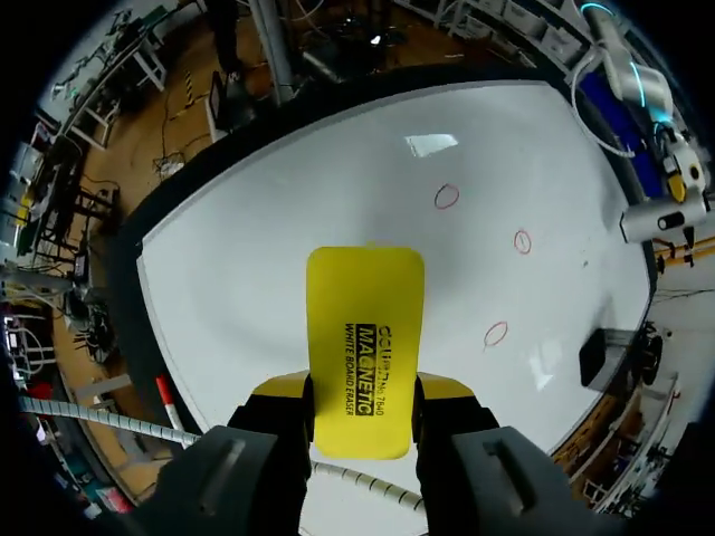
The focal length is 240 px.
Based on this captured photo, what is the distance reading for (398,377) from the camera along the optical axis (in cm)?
9.6

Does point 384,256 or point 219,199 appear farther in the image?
point 219,199

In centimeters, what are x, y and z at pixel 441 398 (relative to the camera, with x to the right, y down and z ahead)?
(3.3, 5.2, 8.5)

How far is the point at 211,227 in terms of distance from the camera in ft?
0.73

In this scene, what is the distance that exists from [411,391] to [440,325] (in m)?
0.13

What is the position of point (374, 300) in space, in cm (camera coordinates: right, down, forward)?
(0.5, 1.1, 9.5)

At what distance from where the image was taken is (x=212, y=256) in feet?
0.72

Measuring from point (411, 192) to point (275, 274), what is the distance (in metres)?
0.16

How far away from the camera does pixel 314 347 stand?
0.10m

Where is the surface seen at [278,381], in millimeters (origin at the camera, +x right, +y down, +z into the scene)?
(-39, 50, 96)

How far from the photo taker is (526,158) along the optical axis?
0.24 m

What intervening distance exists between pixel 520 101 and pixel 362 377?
18.87 inches

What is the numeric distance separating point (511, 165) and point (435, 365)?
0.27m

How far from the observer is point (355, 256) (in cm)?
9.7

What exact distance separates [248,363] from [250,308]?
5.7 centimetres

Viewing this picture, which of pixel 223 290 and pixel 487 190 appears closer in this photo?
pixel 223 290

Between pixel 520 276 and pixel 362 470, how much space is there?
0.28 meters

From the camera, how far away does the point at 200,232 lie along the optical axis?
222 mm

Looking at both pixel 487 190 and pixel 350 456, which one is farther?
pixel 487 190

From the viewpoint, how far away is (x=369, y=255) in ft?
0.32

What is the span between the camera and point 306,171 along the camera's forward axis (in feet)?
0.76
